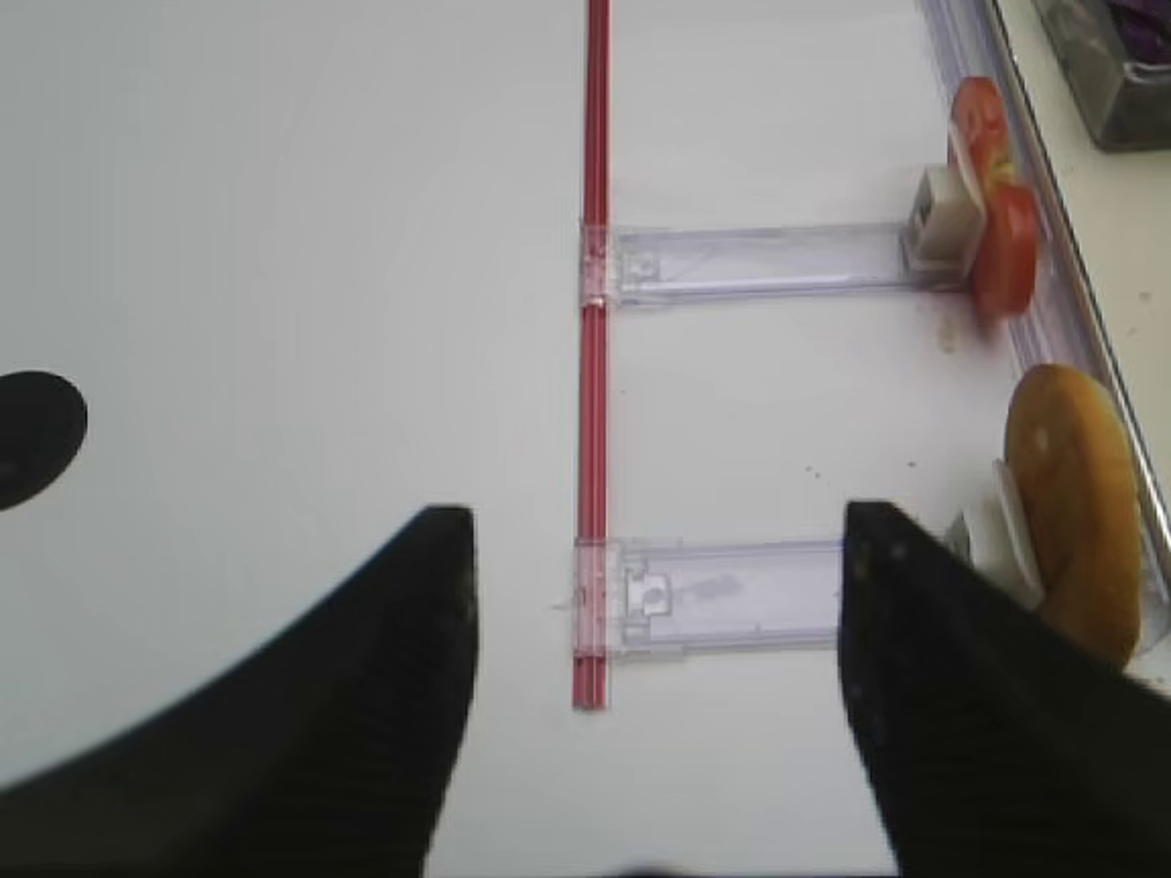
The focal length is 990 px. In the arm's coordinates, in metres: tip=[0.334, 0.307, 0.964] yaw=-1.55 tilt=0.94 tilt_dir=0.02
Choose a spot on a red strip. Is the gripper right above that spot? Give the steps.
Red strip: pixel (594, 358)
Where the gripper would land: (657, 817)
Error right in the picture ≈ -0.023 m
Error up in the picture ≈ 0.163 m
Picture right, in the arm's axes = (cos(yaw), sin(yaw)) = (cos(-1.55), sin(-1.55)) = (0.021, -1.000)
Picture up, in the arm's axes = (-sin(yaw), cos(yaw)) = (1.000, 0.021)
Move = error right * picture right + error up * picture up = -0.023 * (0.021, -1.000) + 0.163 * (1.000, 0.021) = (0.163, 0.026) m
Target = tip + move = (0.334, 0.307) + (0.163, 0.026) = (0.497, 0.333) m
Length of the move = sqrt(0.163^2 + 0.026^2) = 0.165 m
Lined up (within 0.02 m)? 0.165 >= 0.02, so no
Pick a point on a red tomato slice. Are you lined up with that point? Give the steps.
Red tomato slice: pixel (1009, 246)
Where the gripper would land: (657, 817)
Error right in the picture ≈ 0.123 m
Error up in the picture ≈ 0.168 m
Picture right, in the arm's axes = (cos(yaw), sin(yaw)) = (cos(-1.55), sin(-1.55)) = (0.021, -1.000)
Picture up, in the arm's axes = (-sin(yaw), cos(yaw)) = (1.000, 0.021)
Move = error right * picture right + error up * picture up = 0.123 * (0.021, -1.000) + 0.168 * (1.000, 0.021) = (0.171, -0.119) m
Target = tip + move = (0.334, 0.307) + (0.171, -0.119) = (0.505, 0.188) m
Length of the move = sqrt(0.171^2 + (-0.119)^2) = 0.208 m
Lined up (within 0.02 m)? 0.208 >= 0.02, so no
